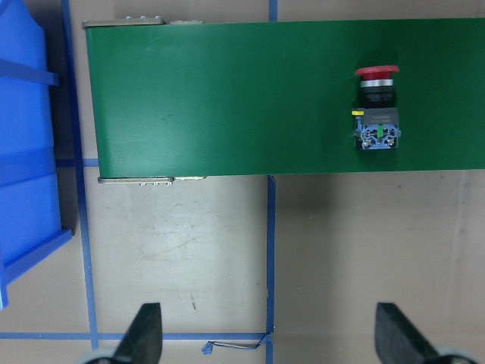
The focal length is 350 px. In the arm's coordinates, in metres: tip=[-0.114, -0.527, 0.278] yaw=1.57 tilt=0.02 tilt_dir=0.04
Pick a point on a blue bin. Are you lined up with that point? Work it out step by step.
Blue bin: at (31, 231)
Where the gripper would land: (255, 198)
Offset right in the picture ≈ -0.247 m
Offset up in the picture ≈ -0.020 m
Picture right, in the arm's axes = (cos(yaw), sin(yaw)) = (cos(1.57), sin(1.57)) = (0.001, 1.000)
Picture up, in the arm's axes = (-sin(yaw), cos(yaw)) = (-1.000, 0.001)
Move = offset right * picture right + offset up * picture up = -0.247 * (0.001, 1.000) + (-0.020) * (-1.000, 0.001) = (0.020, -0.247) m
New position = tip + move = (-0.114, -0.527) + (0.020, -0.247) = (-0.094, -0.774) m
Length of the move = sqrt(0.020^2 + (-0.247)^2) = 0.248 m
Lined up (within 0.02 m)? 0.248 >= 0.02, so no
